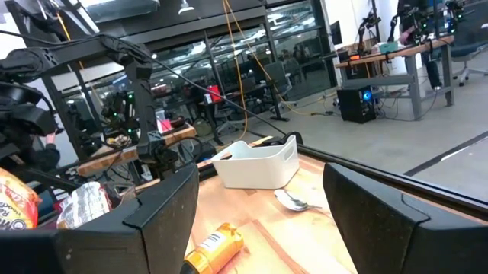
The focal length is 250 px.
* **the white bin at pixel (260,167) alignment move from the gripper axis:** Right by 1.1 inches; down by 8.1 inches.
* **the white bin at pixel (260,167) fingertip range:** 17.4 inches.
